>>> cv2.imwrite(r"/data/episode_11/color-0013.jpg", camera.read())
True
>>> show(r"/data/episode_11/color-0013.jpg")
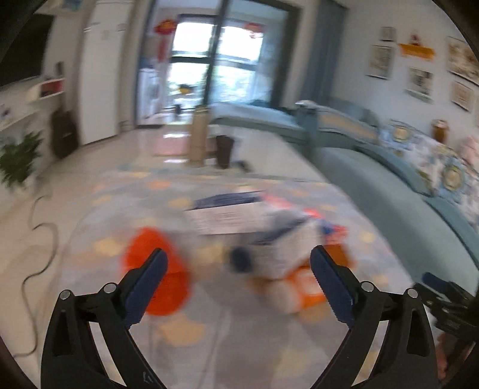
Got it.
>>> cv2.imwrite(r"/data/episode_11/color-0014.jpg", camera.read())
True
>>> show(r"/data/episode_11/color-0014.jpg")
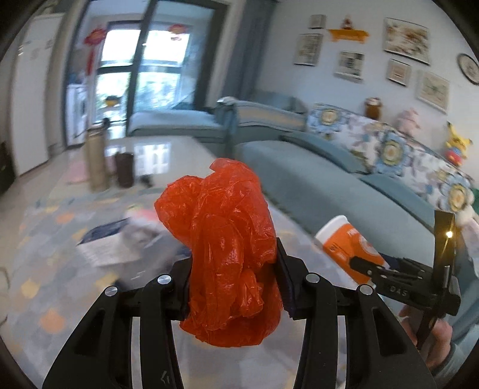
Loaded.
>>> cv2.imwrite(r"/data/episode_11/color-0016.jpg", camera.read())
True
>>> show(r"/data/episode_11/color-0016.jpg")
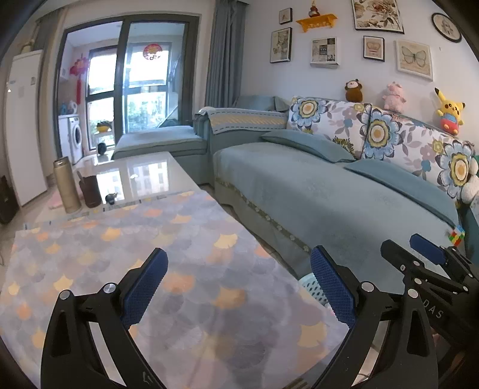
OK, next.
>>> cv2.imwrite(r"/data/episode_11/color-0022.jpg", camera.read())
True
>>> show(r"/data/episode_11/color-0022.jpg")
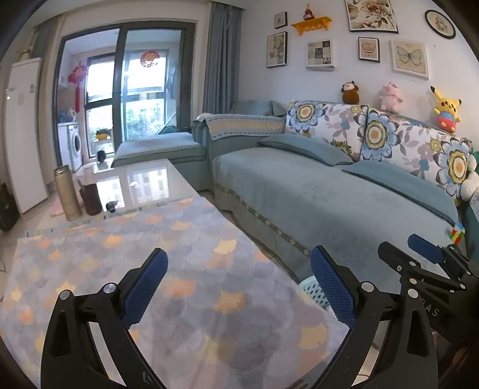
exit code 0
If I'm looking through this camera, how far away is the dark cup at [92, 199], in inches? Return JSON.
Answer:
{"value_in": 18.3}
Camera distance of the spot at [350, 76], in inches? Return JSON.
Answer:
{"value_in": 40.6}
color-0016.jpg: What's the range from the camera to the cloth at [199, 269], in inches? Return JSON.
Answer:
{"value_in": 12.8}
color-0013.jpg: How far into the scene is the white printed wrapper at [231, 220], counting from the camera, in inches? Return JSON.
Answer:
{"value_in": 10.7}
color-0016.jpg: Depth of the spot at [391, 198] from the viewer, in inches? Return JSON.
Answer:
{"value_in": 22.0}
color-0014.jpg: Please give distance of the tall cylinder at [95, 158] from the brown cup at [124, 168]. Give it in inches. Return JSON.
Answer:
{"value_in": 3.8}
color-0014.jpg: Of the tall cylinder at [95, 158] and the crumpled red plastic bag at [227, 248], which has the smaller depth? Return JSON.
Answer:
{"value": "crumpled red plastic bag"}
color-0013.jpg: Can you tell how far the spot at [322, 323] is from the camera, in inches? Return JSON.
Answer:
{"value_in": 8.2}
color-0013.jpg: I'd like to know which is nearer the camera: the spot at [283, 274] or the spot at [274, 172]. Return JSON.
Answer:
{"value": "spot at [283, 274]"}
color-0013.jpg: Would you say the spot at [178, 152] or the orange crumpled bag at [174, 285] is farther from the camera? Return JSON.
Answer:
{"value": "spot at [178, 152]"}
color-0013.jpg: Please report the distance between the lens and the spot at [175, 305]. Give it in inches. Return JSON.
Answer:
{"value_in": 7.4}
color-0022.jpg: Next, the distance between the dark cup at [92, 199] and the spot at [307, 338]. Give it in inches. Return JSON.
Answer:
{"value_in": 26.8}
